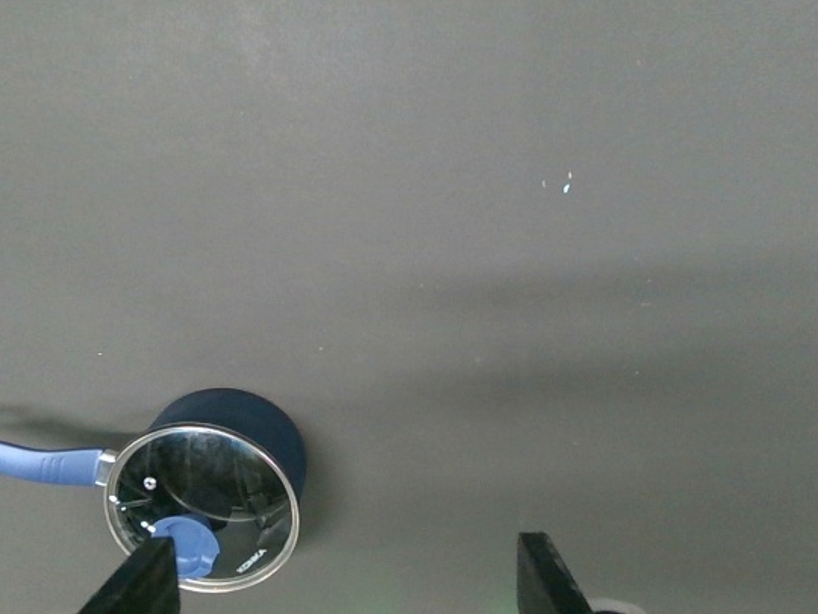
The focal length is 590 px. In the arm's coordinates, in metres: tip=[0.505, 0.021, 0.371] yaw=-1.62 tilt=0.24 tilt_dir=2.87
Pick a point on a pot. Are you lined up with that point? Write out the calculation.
Pot: at (208, 488)
Going straight down, the gripper lands at: (395, 287)
Gap right in the image ≈ -0.163 m
Gap up in the image ≈ -0.161 m
Image right, in the arm's axes = (cos(yaw), sin(yaw)) = (cos(-1.62), sin(-1.62)) = (-0.049, -0.999)
Image up, in the arm's axes = (-sin(yaw), cos(yaw)) = (0.999, -0.049)
Move = gap right × image right + gap up × image up = -0.163 × (-0.049, -0.999) + (-0.161) × (0.999, -0.049) = (-0.153, 0.171) m
New position = tip + move = (0.505, 0.021) + (-0.153, 0.171) = (0.352, 0.192) m
Distance to move = √((-0.153)² + 0.171²) = 0.229 m
Lined up (within 0.02 m)? 0.229 ≥ 0.02, so no
